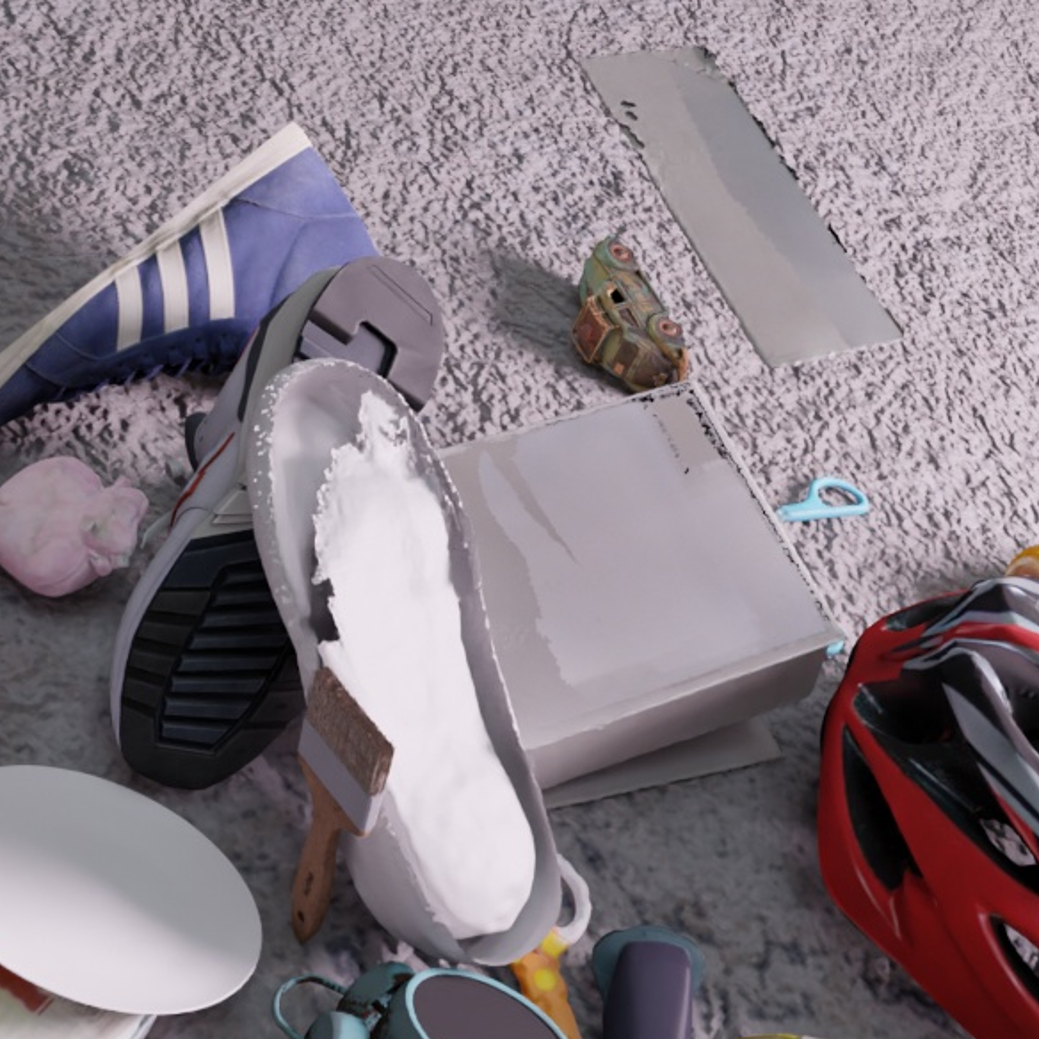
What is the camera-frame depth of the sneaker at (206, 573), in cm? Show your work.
Edge pixels: (374, 257), (155, 782)
Real size across the line of sight ≈ 25.5 cm
Apparent size = √((374 - 155)² + (782 - 257)²) = 569 px
Focal length ≈ 1630 px
Distance = focal length · real size / apparent size = 1630 · 25.5 / 569 = 73.0 cm
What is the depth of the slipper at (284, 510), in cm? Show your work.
Edge pixels: (303, 360), (498, 965)
Real size across the line of sight ≈ 25.3 cm
Apparent size = √((498 - 303)² + (965 - 360)²) = 636 px
Distance = focal length · real size / apparent size = 1630 · 25.3 / 636 = 64.8 cm
